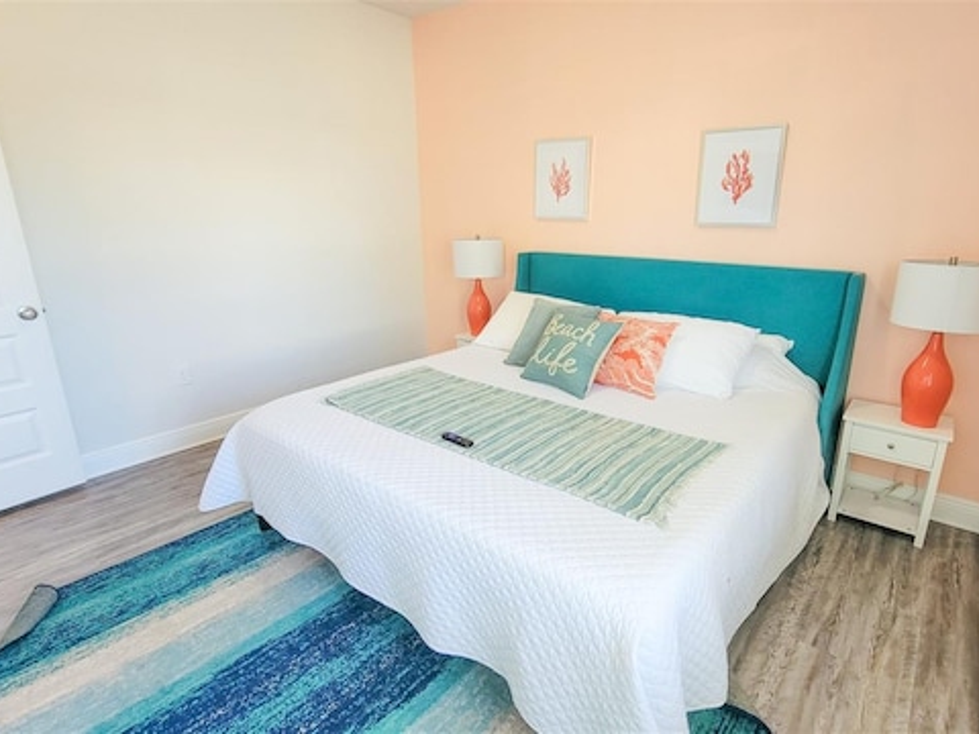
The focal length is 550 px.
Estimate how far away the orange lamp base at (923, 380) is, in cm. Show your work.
Endpoints: (931, 332), (928, 429)
Real size ≈ 39.2 cm
Size in the image = √((931 − 928)² + (429 − 332)²) = 97 px
Distance = focal length × real size ÷ size in the image = 550 × 39.2 ÷ 97 = 222.3 cm
